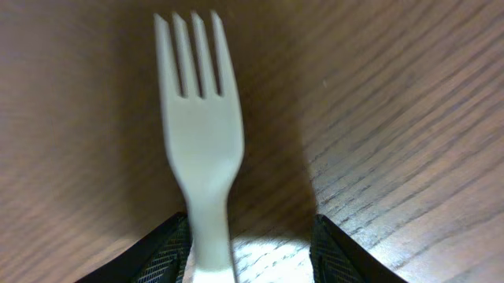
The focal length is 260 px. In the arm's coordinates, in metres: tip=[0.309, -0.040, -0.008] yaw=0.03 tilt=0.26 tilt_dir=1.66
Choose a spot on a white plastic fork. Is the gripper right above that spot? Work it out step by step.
White plastic fork: at (201, 118)
Going straight down, the gripper lands at: (249, 227)
Error right in the image ~ -0.016 m
Error up in the image ~ 0.043 m
Image right, in the arm's axes = (cos(yaw), sin(yaw)) = (cos(0.03), sin(0.03)) = (1.000, 0.030)
Image up, in the arm's axes = (-sin(yaw), cos(yaw)) = (-0.030, 1.000)
Move = error right * image right + error up * image up = -0.016 * (1.000, 0.030) + 0.043 * (-0.030, 1.000) = (-0.017, 0.043) m
New position = tip + move = (0.309, -0.040) + (-0.017, 0.043) = (0.292, 0.003) m
Length of the move = sqrt((-0.017)**2 + 0.043**2) = 0.046 m
Lined up (within 0.02 m)? 0.046 >= 0.02, so no
